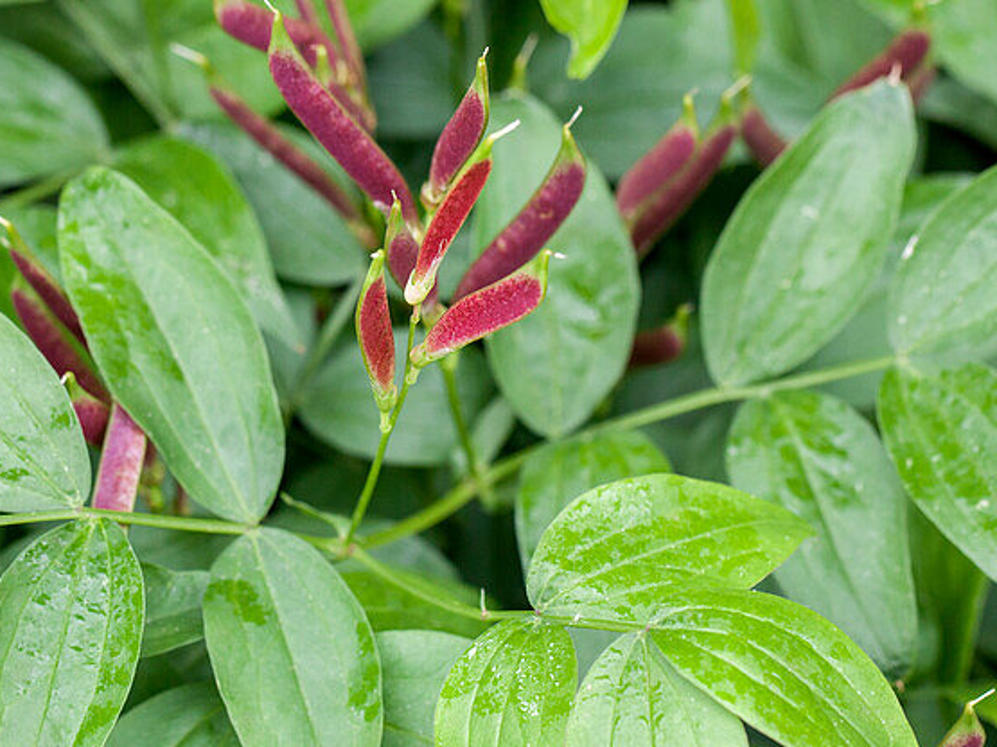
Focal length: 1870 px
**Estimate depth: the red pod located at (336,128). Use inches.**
About 12 inches

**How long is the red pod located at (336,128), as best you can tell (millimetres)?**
About 40 millimetres

